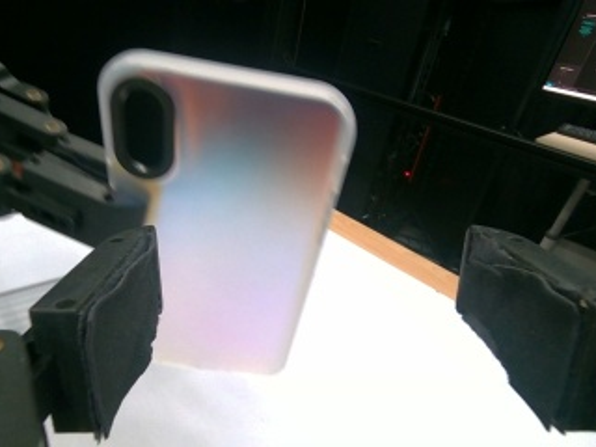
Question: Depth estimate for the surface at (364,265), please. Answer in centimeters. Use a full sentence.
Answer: The camera is separated from the surface at (364,265) by 47.7 centimeters.

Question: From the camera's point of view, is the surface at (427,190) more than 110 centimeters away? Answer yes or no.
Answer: yes

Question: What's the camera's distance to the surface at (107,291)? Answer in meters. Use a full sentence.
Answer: The range from the camera to the surface at (107,291) is 0.060 meters.

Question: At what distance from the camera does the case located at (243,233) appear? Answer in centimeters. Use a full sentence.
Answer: The case located at (243,233) is at a depth of 14.2 centimeters.

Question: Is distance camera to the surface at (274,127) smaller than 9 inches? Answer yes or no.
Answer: yes

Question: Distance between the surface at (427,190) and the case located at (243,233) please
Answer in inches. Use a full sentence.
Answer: The distance from the surface at (427,190) to the case located at (243,233) is 72.3 inches.

